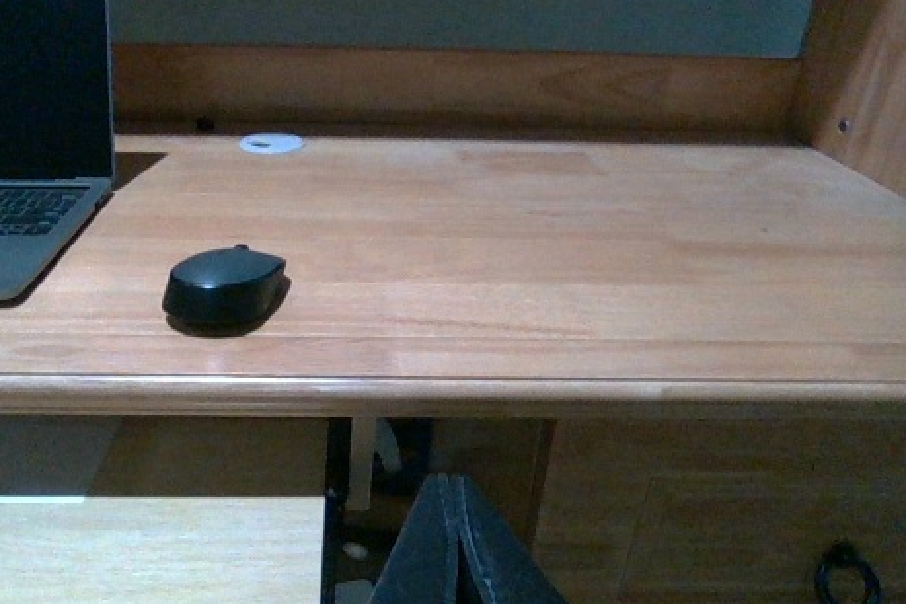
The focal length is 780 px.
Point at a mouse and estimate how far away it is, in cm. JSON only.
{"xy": [225, 285], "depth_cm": 42.6}
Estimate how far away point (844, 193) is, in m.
0.655
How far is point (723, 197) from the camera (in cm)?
64.4
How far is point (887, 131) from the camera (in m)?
0.686
